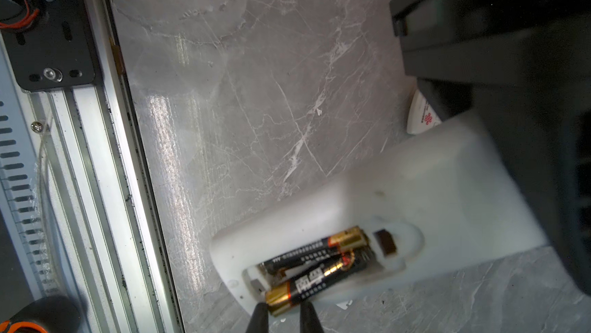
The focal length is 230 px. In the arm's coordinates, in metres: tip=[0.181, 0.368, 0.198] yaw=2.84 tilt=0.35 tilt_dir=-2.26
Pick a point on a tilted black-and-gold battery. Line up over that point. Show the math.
Tilted black-and-gold battery: pixel (309, 283)
Spot straight below the gripper: (286, 314)
Gap right in the image ≈ 0.008 m
Gap up in the image ≈ 0.014 m
Image right, in the arm's axes = (cos(yaw), sin(yaw)) = (cos(2.84), sin(2.84)) = (-0.955, 0.297)
Image up, in the arm's axes = (-sin(yaw), cos(yaw)) = (-0.297, -0.955)
Move = gap right · image right + gap up · image up = 0.008 · (-0.955, 0.297) + 0.014 · (-0.297, -0.955) = (-0.012, -0.011) m
Target = tip + move = (0.181, 0.368) + (-0.012, -0.011) = (0.169, 0.357) m
Length of the move = √((-0.012)² + (-0.011)²) = 0.016 m
Lined up before moving (within 0.02 m)? 0.016 < 0.02, so yes
